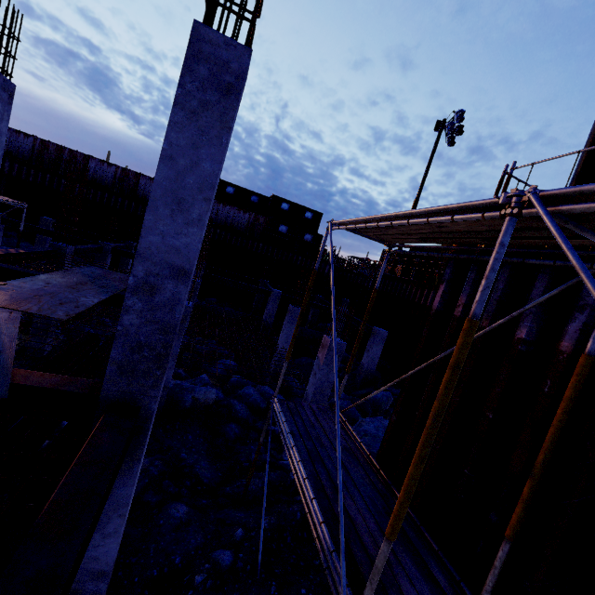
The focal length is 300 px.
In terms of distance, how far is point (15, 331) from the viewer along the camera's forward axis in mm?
4281

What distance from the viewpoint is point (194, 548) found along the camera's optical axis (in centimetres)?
532

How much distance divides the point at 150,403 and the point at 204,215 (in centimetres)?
230

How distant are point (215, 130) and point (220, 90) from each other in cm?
40

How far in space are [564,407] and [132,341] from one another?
14.9 feet

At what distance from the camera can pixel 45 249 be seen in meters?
10.5

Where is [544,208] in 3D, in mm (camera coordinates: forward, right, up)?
(2037, 1690, 608)

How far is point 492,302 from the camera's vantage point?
4.06m

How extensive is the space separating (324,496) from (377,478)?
121cm

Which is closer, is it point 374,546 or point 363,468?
point 374,546

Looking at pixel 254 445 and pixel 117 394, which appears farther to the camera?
pixel 254 445

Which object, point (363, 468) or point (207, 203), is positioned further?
point (363, 468)

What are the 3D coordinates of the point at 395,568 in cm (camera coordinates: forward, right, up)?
(335, 110, -305)

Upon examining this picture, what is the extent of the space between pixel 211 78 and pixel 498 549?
5.94 m

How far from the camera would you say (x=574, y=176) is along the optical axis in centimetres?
420

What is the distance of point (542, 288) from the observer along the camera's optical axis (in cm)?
351

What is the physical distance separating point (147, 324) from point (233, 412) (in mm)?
8031

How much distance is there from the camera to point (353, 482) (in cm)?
457

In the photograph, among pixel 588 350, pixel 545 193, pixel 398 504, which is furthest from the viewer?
pixel 588 350

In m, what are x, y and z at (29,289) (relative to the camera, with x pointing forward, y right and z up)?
(6.04, -5.44, 0.16)

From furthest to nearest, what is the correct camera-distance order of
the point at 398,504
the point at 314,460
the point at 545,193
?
the point at 314,460 > the point at 398,504 > the point at 545,193

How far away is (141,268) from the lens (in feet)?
10.6

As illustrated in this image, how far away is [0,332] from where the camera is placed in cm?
413
